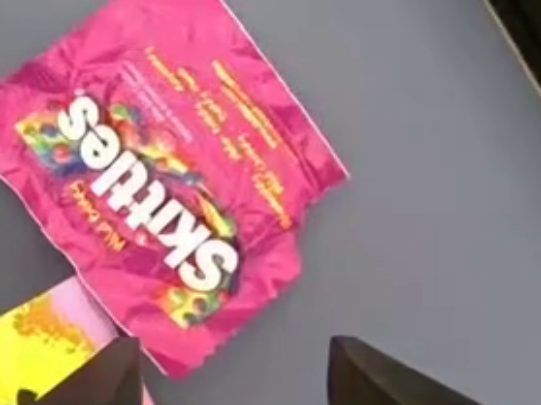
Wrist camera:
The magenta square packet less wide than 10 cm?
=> yes
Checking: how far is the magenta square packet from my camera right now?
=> ~16 cm
